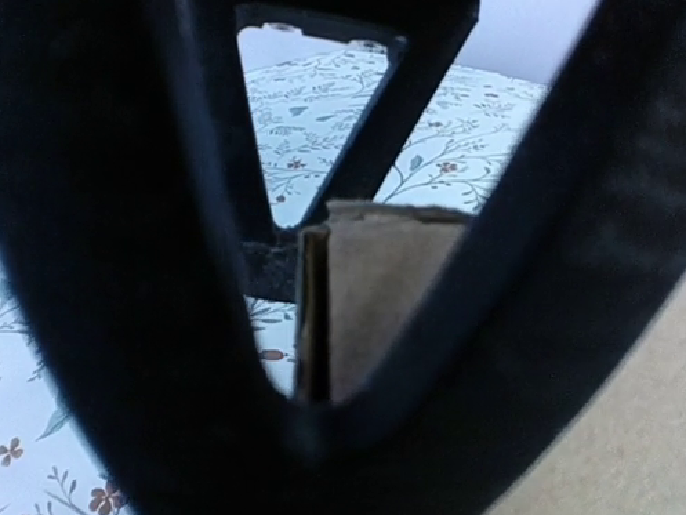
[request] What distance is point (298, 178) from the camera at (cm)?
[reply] About 30.8 centimeters.
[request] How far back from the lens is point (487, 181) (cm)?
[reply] About 29.8 centimeters.
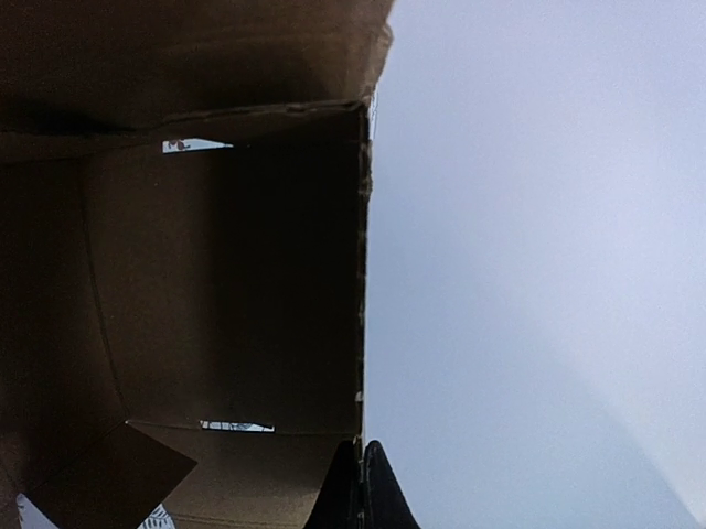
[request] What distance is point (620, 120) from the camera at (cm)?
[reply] About 47.7 centimeters.
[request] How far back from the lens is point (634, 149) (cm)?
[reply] About 47.6 centimeters.
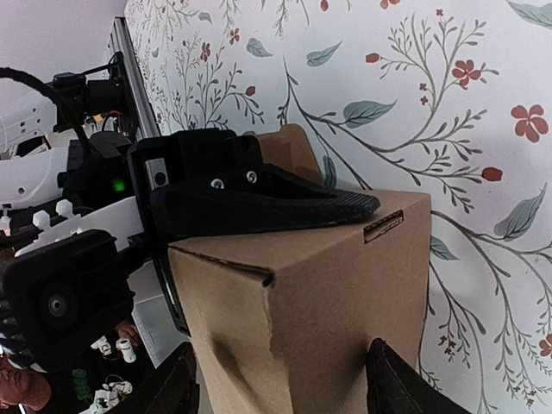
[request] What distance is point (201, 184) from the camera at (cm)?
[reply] About 11.4 centimeters.
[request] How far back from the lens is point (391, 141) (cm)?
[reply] About 13.9 centimeters.
